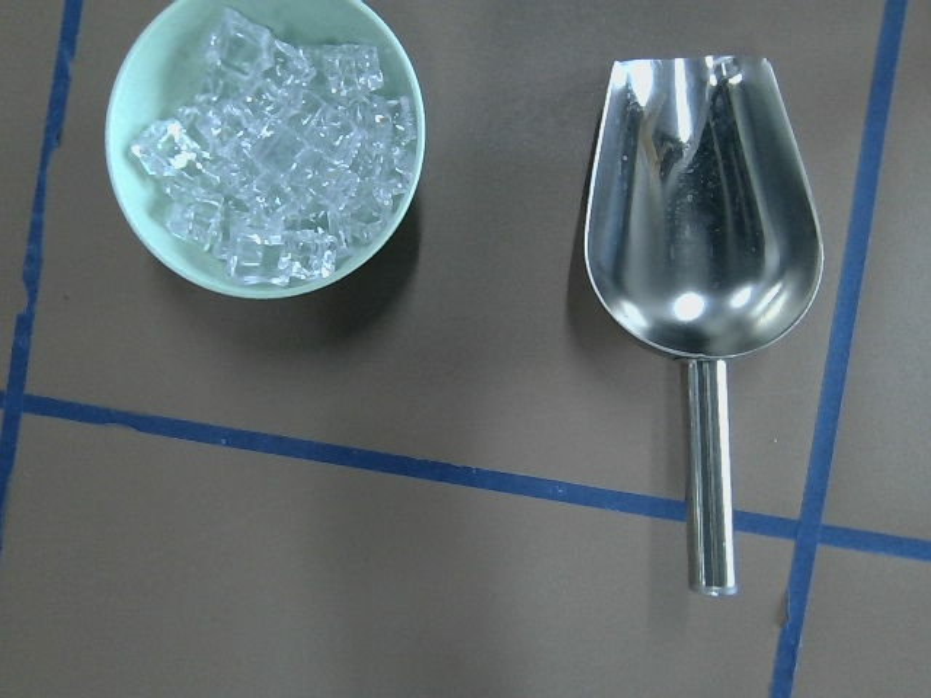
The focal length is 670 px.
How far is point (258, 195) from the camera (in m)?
0.299
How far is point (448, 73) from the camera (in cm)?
33.1
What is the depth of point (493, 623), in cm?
33.2
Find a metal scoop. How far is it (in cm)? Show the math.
Position in the image: (701, 218)
Edge pixels: (703, 57), (703, 592)
Size in the image = 592 - 57 = 535 px
Actual size: about 23.9 cm
Distance = focal length * actual size / size in the image = 670 * 23.9 / 535 = 29.9 cm
